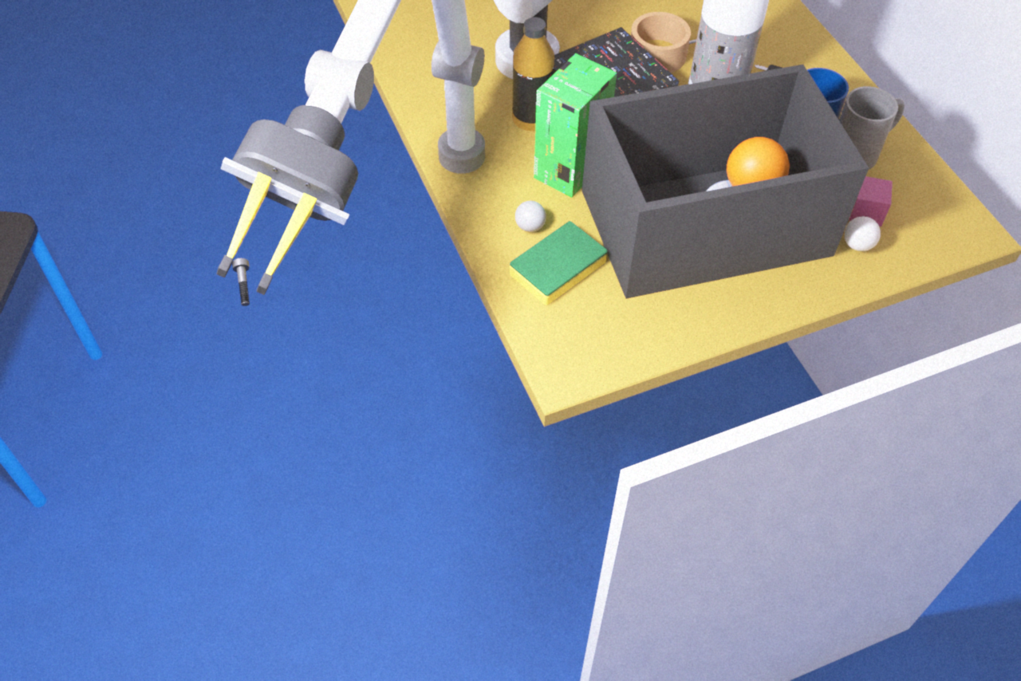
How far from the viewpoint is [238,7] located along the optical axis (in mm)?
3232

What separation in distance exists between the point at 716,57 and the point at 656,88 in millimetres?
98

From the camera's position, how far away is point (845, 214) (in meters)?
1.392

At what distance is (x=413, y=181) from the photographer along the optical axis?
2.820m

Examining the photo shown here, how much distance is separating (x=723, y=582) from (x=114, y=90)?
236.6 cm

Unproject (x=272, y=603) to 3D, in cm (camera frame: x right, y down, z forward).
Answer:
(-47.7, 52.7, 214.3)

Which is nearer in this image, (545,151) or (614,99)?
(614,99)

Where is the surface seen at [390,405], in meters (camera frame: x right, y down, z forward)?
(-0.271, 0.147, 2.416)

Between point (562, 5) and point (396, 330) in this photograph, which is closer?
point (562, 5)

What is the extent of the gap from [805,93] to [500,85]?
47.6 centimetres

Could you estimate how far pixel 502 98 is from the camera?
164.3 centimetres

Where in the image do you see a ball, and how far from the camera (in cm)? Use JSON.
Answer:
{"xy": [862, 234], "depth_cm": 143.6}

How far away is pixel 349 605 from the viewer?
2142 millimetres

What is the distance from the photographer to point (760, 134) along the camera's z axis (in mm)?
1511

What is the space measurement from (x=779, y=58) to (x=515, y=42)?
1.399ft

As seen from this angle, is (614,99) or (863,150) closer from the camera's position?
(614,99)

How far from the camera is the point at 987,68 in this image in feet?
5.390

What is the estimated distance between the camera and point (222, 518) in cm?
225.0
